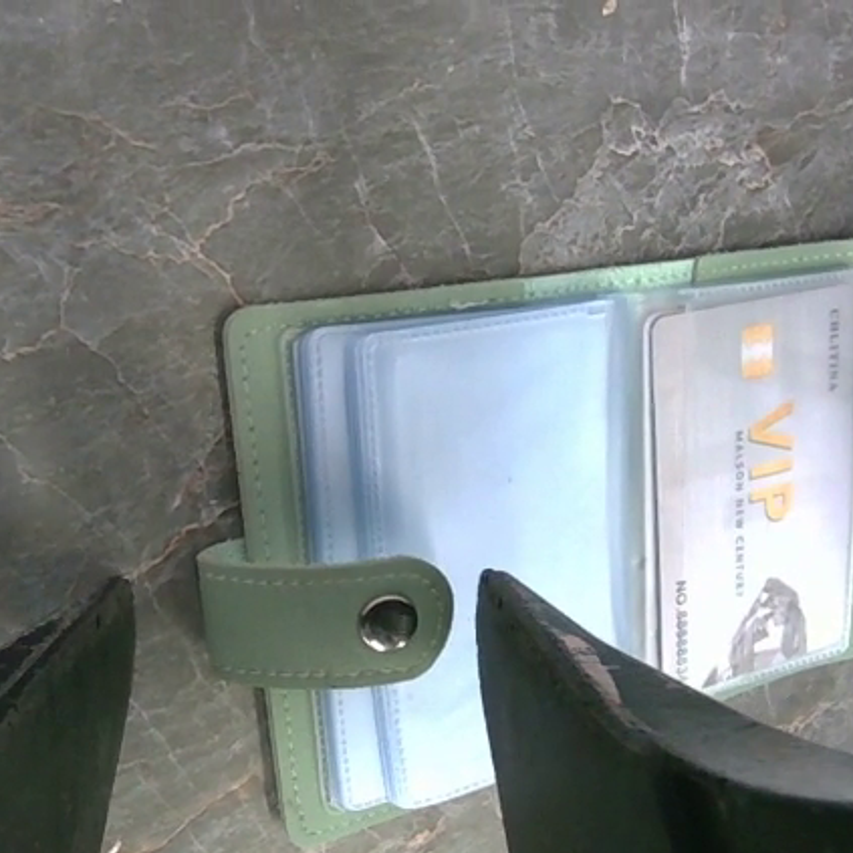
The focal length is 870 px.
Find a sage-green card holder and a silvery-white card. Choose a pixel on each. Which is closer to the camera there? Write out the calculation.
Sage-green card holder: pixel (307, 634), depth ≈ 14.2 cm
Silvery-white card: pixel (753, 361), depth ≈ 18.3 cm
Depths: 14.2 < 18.3
Closer to the camera: sage-green card holder
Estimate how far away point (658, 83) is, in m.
0.173
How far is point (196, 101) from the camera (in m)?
0.141
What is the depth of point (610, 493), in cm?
17.5
